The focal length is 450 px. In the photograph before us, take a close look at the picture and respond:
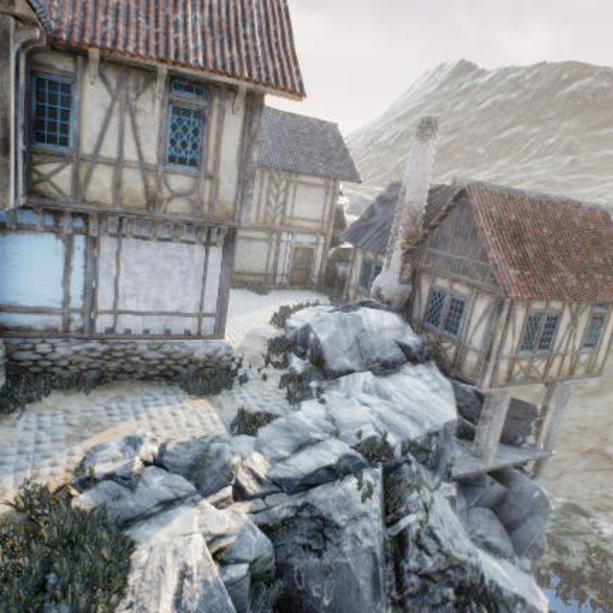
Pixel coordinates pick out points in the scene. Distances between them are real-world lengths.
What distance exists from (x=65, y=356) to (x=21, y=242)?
263 cm

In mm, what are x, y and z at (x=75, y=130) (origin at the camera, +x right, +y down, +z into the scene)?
(-4475, -3412, 8675)

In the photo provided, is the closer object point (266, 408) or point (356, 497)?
point (356, 497)

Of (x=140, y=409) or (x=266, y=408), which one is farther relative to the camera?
(x=266, y=408)

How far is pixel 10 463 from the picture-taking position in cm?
750

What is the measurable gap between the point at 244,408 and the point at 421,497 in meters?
4.22

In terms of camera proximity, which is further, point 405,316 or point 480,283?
point 405,316

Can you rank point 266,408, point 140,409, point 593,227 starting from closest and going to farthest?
point 140,409, point 266,408, point 593,227

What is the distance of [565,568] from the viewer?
68.8ft

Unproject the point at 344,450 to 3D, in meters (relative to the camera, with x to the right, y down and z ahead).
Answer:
(0.74, 2.79, 8.87)

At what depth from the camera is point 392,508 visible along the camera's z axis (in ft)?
28.0

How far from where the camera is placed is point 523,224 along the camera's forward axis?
14.5 metres

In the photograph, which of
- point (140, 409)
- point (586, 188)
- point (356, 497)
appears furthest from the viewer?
point (586, 188)

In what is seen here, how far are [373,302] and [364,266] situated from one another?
14.7ft

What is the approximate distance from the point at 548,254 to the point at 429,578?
1050 centimetres

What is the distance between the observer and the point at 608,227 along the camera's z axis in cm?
1700

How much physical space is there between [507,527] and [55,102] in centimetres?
1815

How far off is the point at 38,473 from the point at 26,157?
18.7ft

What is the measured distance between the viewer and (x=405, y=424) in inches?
411

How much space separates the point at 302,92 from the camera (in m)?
9.74

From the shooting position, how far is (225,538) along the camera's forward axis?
6.33 m

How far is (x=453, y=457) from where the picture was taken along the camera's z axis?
13.6 meters

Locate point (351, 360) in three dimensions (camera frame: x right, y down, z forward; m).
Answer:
(1.30, 1.53, 13.03)
